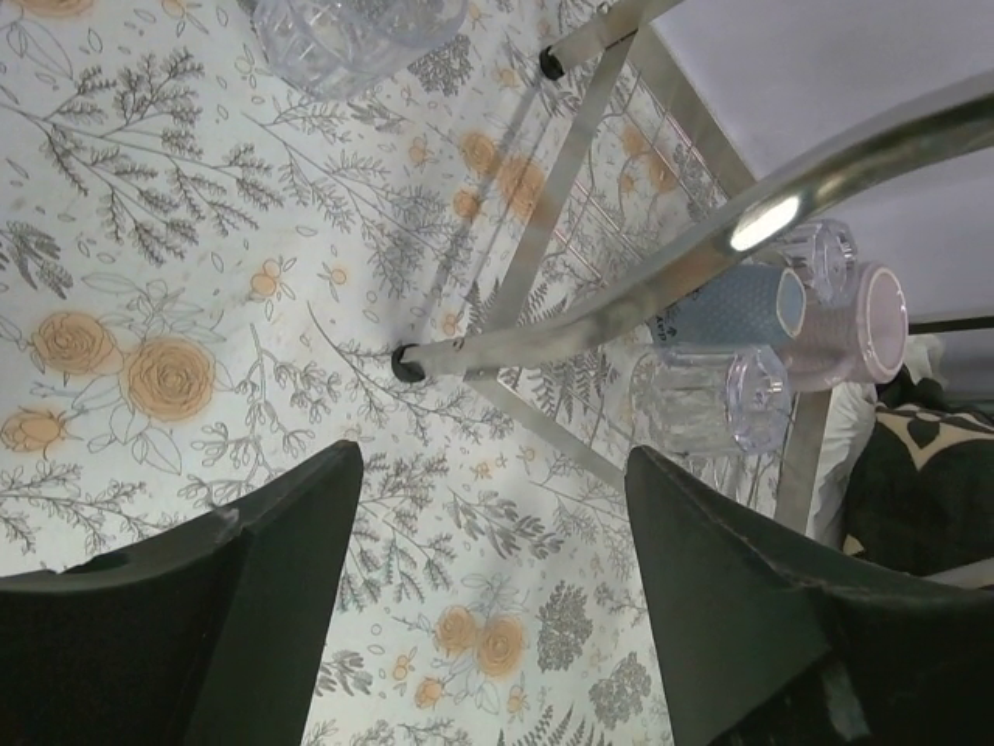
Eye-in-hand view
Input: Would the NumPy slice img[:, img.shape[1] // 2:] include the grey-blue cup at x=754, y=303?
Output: yes
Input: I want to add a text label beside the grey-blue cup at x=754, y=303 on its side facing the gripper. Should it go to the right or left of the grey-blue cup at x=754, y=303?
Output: left
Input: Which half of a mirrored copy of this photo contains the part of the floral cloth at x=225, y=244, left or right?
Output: right
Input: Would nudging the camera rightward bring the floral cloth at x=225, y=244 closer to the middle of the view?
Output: no
